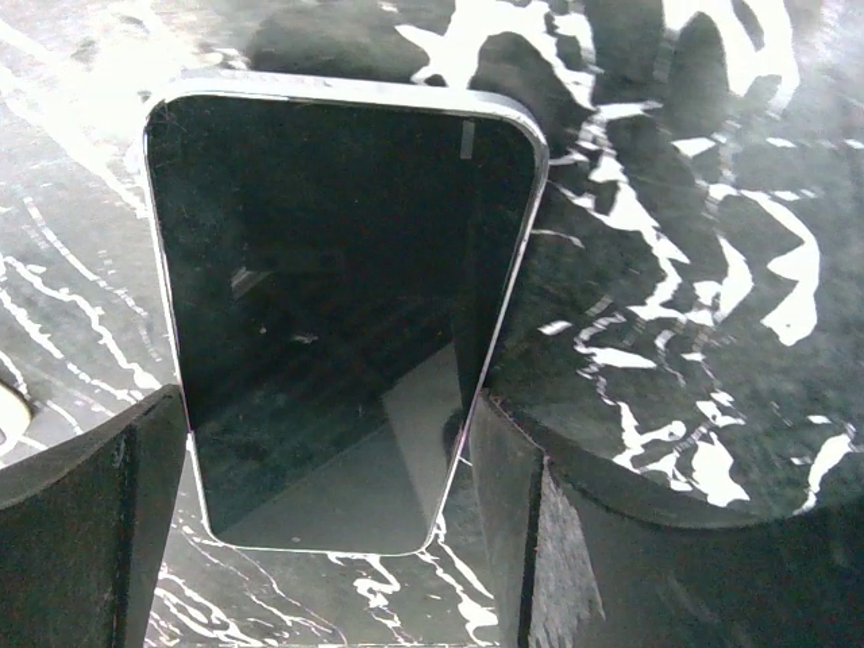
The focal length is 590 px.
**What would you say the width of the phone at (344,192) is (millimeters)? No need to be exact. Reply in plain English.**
Probably around 70 mm.

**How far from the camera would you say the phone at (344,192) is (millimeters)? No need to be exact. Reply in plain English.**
Roughly 105 mm.

